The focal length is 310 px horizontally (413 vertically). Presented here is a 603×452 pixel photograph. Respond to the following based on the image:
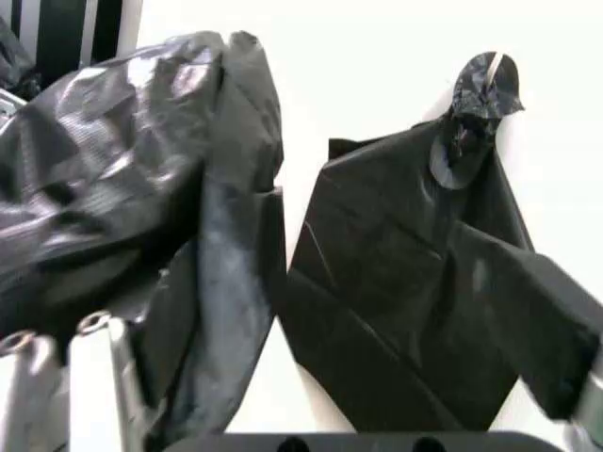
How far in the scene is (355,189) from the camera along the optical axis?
42.8 centimetres

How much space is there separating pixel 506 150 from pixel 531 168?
2.9 cm

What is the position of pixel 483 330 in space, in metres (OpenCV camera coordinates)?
(0.212, 0.087, 0.340)

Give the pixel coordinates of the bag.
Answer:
(122, 188)

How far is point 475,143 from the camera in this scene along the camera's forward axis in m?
0.35

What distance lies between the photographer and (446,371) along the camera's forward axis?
1.200 feet

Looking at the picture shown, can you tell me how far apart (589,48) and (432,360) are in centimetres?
29.7

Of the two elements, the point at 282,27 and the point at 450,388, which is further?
the point at 282,27

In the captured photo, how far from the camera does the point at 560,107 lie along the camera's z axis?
31.8cm

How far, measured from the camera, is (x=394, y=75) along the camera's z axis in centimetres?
41.3

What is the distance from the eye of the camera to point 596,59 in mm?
302

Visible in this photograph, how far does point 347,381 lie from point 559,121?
35.3 cm

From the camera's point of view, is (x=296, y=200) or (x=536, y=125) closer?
(x=536, y=125)

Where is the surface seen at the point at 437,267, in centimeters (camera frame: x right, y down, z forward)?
(17.3, 3.6, 37.1)

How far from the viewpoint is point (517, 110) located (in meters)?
0.32

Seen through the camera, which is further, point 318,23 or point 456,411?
point 318,23

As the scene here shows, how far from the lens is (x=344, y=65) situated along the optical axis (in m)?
0.45

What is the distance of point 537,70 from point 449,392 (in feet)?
0.95
